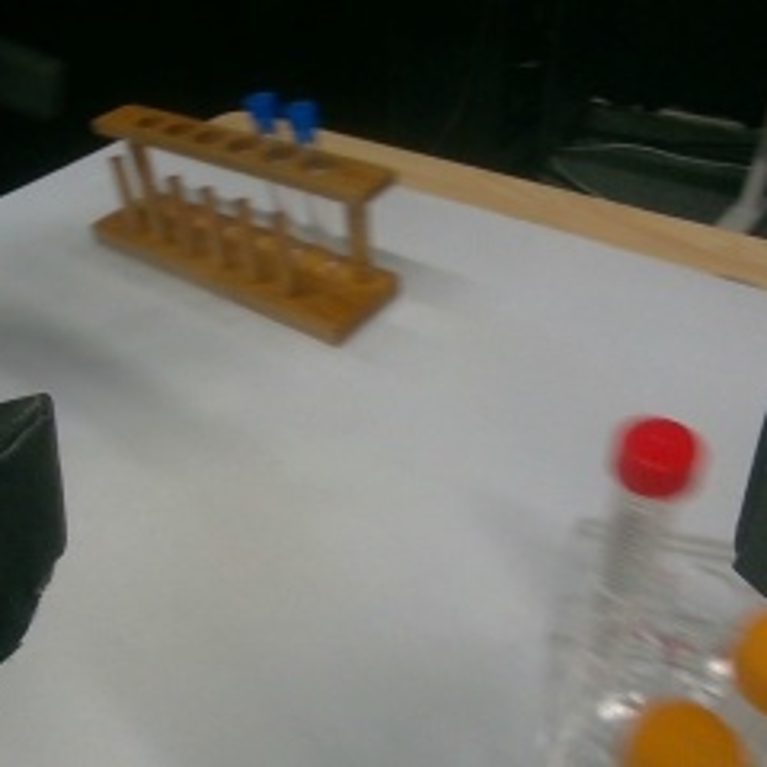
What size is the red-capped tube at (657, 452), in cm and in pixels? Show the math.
Actual span: about 2.1 cm
Endpoints: (648, 498), (664, 420)
Apparent span = sqrt((664 - 648)^2 + (498 - 420)^2) = 80 px
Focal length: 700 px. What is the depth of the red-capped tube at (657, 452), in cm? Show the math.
Depth = focal length * actual span / apparent span = 700 * 2.1 / 80 = 18.4 cm
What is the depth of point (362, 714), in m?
0.255
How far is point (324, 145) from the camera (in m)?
0.692
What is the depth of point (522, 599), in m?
0.284
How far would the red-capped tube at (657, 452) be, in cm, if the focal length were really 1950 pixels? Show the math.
Depth = focal length * actual span / apparent span = 1950 * 2.1 / 80 = 51.2 cm
